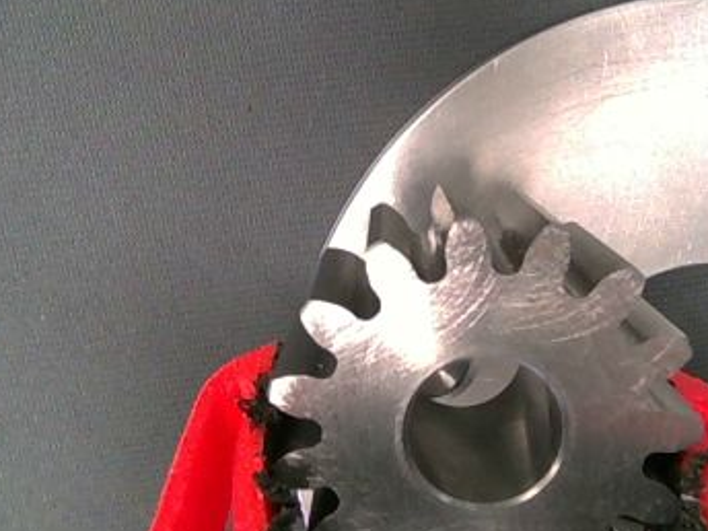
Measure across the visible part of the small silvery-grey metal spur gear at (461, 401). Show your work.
Real size ≈ 3.5 cm
Opposite edges: (337, 305), (618, 524)
Apparent size = √((618 − 337)² + (524 − 305)²) = 356 px
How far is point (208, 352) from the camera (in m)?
0.13
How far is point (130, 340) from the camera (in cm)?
12.8
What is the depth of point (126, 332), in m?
0.13
